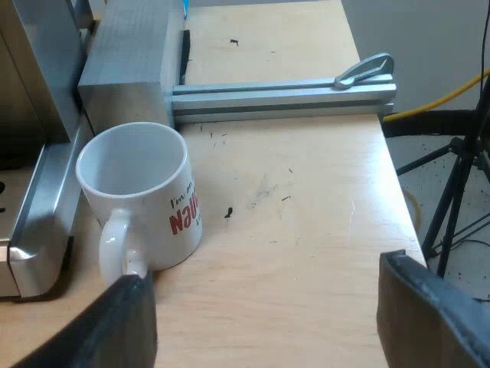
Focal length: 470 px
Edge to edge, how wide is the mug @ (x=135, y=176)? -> Approx. 7.7 centimetres
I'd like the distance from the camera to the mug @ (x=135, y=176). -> Approx. 40.5 centimetres
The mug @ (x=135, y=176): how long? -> Approx. 12.1 centimetres
